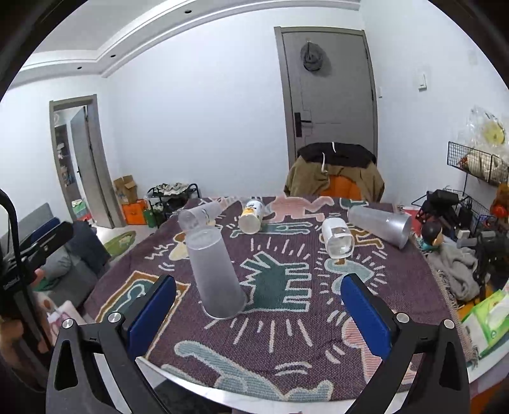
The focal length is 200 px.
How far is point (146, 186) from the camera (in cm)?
228.5
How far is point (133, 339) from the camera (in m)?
0.057
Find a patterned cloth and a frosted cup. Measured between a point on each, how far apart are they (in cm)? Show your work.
Patterned cloth: pixel (294, 345), depth ~ 24.7 cm
Frosted cup: pixel (221, 294), depth ~ 29.0 cm
Gap in the image plane ~ 13.3 cm
Depth gap = 29.0 - 24.7 = 4.3 cm
Distance = sqrt(gap in the image plane**2 + depth gap**2) = sqrt(13.3**2 + 4.3**2) = 14.0 cm
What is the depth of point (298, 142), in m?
1.700
